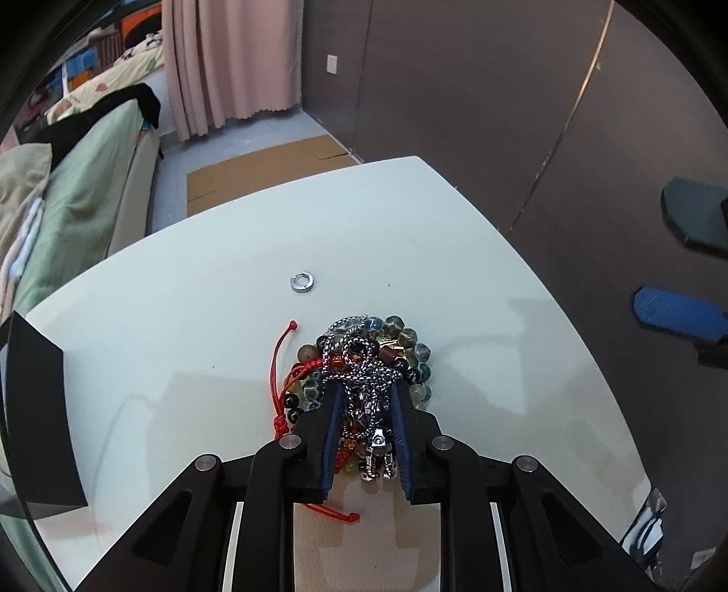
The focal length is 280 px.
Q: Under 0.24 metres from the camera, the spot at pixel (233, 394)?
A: yep
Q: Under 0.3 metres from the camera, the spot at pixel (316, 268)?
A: yep
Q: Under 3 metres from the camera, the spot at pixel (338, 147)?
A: yep
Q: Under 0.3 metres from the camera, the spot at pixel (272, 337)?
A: yep
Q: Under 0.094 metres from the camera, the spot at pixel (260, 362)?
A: nope
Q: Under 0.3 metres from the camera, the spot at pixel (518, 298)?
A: yep
